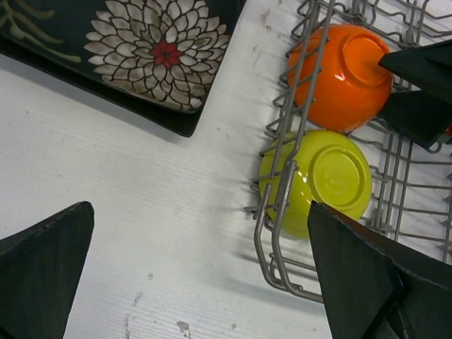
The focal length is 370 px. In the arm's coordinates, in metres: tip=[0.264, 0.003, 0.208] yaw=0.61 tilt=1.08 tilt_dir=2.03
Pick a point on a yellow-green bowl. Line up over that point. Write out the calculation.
Yellow-green bowl: at (331, 177)
Going straight down, the gripper lands at: (144, 238)
Gap right in the image ≈ 0.156 m
Gap up in the image ≈ 0.054 m
Image right, in the arm's axes = (cos(yaw), sin(yaw)) = (cos(0.61), sin(0.61)) = (0.820, 0.573)
Image up, in the arm's axes = (-sin(yaw), cos(yaw)) = (-0.573, 0.820)
Move = gap right * image right + gap up * image up = 0.156 * (0.820, 0.573) + 0.054 * (-0.573, 0.820) = (0.097, 0.134) m
Goal = tip + move = (0.264, 0.003) + (0.097, 0.134) = (0.361, 0.137) m
Length of the move = sqrt(0.097^2 + 0.134^2) = 0.165 m
Lined up to begin with (within 0.02 m)? 0.165 >= 0.02, so no
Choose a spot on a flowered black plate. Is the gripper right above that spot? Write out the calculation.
Flowered black plate: at (126, 17)
Going straight down, the gripper lands at: (144, 238)
Gap right in the image ≈ -0.028 m
Gap up in the image ≈ 0.200 m
Image right, in the arm's axes = (cos(yaw), sin(yaw)) = (cos(0.61), sin(0.61)) = (0.820, 0.573)
Image up, in the arm's axes = (-sin(yaw), cos(yaw)) = (-0.573, 0.820)
Move = gap right * image right + gap up * image up = -0.028 * (0.820, 0.573) + 0.200 * (-0.573, 0.820) = (-0.138, 0.148) m
Goal = tip + move = (0.264, 0.003) + (-0.138, 0.148) = (0.126, 0.151) m
Length of the move = sqrt((-0.138)^2 + 0.148^2) = 0.202 m
Lined up (within 0.02 m)? 0.202 >= 0.02, so no
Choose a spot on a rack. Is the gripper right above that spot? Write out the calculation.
Rack: at (443, 200)
Going straight down, the gripper lands at: (144, 238)
Gap right in the image ≈ 0.350 m
Gap up in the image ≈ 0.047 m
Image right, in the arm's axes = (cos(yaw), sin(yaw)) = (cos(0.61), sin(0.61)) = (0.820, 0.573)
Image up, in the arm's axes = (-sin(yaw), cos(yaw)) = (-0.573, 0.820)
Move = gap right * image right + gap up * image up = 0.350 * (0.820, 0.573) + 0.047 * (-0.573, 0.820) = (0.260, 0.239) m
Goal = tip + move = (0.264, 0.003) + (0.260, 0.239) = (0.524, 0.242) m
Length of the move = sqrt(0.260^2 + 0.239^2) = 0.353 m
Lined up (within 0.02 m)? 0.353 >= 0.02, so no
